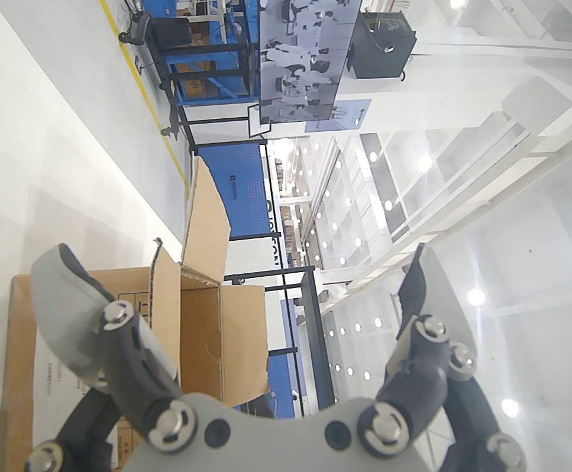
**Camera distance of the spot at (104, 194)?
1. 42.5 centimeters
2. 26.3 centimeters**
1.

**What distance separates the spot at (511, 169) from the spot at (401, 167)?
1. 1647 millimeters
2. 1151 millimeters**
1.

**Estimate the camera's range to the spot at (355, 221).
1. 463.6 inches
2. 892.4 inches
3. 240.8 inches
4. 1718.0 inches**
3.

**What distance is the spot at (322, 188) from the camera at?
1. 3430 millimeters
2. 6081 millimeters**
2.

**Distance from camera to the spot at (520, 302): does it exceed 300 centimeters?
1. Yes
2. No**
1.

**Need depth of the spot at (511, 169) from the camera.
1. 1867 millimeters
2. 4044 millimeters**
2.

